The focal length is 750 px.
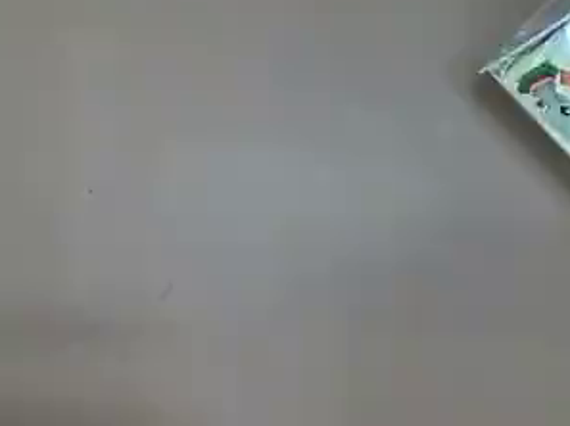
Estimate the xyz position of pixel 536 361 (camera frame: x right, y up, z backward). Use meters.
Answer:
(0.204, -0.123, -0.634)

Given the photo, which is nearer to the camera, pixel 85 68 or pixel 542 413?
pixel 85 68

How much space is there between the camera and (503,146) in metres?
0.636

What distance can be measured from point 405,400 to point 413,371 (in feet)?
0.080

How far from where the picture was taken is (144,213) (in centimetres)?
59.1

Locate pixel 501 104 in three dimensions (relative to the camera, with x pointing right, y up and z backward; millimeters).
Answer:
(171, 86, -637)

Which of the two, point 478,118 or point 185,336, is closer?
point 185,336

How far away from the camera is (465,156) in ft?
2.072

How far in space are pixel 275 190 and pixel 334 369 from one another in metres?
0.153

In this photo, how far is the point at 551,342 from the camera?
637 mm

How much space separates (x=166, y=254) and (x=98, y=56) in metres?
0.167

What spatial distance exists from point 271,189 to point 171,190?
0.080 m

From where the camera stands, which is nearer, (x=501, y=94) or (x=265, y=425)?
(x=265, y=425)

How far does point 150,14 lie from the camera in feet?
1.962

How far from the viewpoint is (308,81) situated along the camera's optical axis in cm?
61.5

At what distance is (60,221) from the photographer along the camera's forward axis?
58.1 cm

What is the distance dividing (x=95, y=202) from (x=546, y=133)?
36.9 cm

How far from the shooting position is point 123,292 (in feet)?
1.922

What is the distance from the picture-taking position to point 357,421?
0.610 meters

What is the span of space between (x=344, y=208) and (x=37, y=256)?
0.822ft

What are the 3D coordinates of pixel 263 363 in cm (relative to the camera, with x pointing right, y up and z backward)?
(-1.8, -12.3, -60.1)
